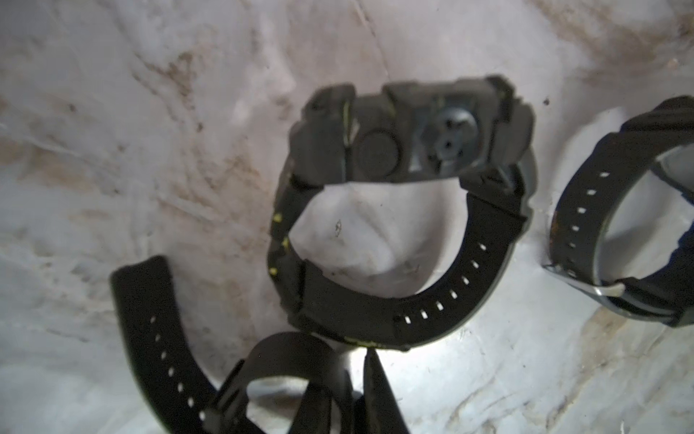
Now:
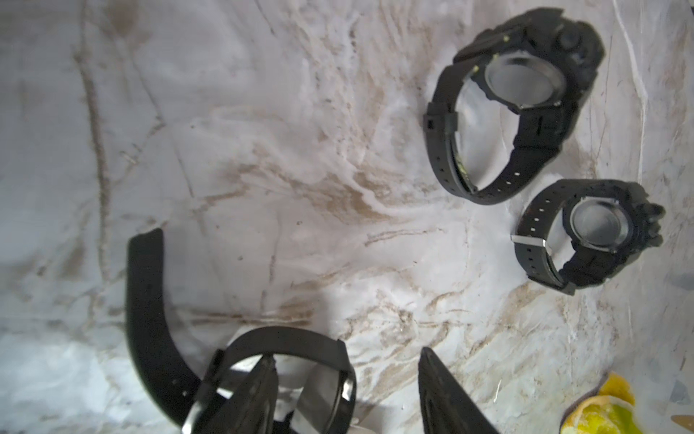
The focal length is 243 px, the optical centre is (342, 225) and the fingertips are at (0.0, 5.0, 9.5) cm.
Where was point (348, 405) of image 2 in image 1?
out of view
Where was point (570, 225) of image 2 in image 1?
[669, 176]
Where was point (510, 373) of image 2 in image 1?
[638, 406]
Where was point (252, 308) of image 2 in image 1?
out of view
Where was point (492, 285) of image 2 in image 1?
[542, 341]
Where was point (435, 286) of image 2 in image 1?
[445, 401]
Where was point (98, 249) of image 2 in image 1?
out of view
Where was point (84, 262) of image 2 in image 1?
out of view
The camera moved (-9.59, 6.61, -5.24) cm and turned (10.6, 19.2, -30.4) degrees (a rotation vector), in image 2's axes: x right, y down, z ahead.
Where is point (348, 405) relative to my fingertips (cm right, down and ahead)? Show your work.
Same point in image 1: out of view, so can't triangulate
Depth ≈ 10.9 cm
Right of the camera ≈ 0.3 cm
Down from the camera ≈ 7.5 cm
From the fingertips = (right, down, depth) - fingertips = (0.3, 7.5, 10.9) - (0.0, 5.0, 9.5) = (0.3, 2.5, 1.4) cm
Would closing now pinch that exact spot? no
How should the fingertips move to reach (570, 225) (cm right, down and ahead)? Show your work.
Same point in image 1: (669, 176)
Lens distortion: small
With the camera's turn undone = (669, 176) rotated by (-10.6, -19.2, 30.4) degrees = (492, 338)
Parallax in y = 338 - 225 = 113 px
Pixels from centre = 338 - 225 = 113 px
Depth = (focal length * move down - pixels from centre * move ahead) / parallax = (243 * 6.61 - 113 * (-5.24)) / 113 = (1606.23 - (-592.12)) / 113 = 2198.35 / 113 = 19.5 cm
Right of the camera = (x - centre x) * depth / focal length = (570 - 342) * 19.5 / 243 = 18.3 cm
Down from the camera = (y - centre y) * depth / focal length = (225 - 225) * 19.5 / 243 = 0.0 cm
From the fingertips = (right, down, depth) - fingertips = (18.3, 0.0, 19.5) - (0.0, 5.0, 9.5) = (18.3, -5.0, 10.0) cm
Would closing now pinch that exact spot? no
